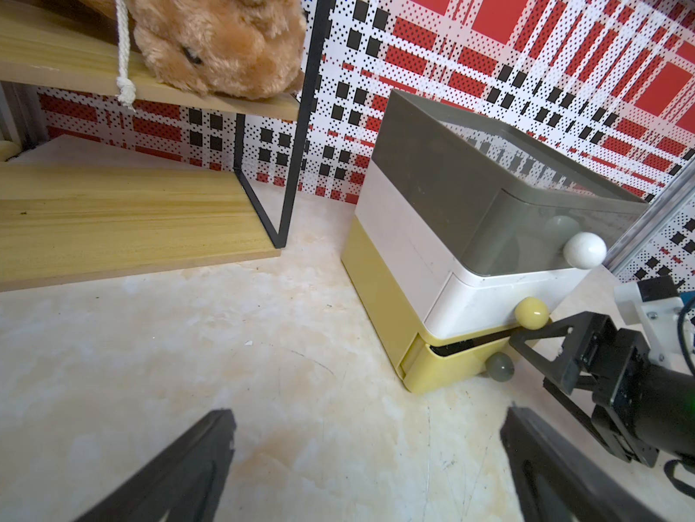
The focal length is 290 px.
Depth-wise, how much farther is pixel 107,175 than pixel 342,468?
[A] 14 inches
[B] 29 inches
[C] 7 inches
C

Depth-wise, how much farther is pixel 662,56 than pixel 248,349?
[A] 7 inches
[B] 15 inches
A

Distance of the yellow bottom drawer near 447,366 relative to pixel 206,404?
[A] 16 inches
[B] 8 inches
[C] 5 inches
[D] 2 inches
B

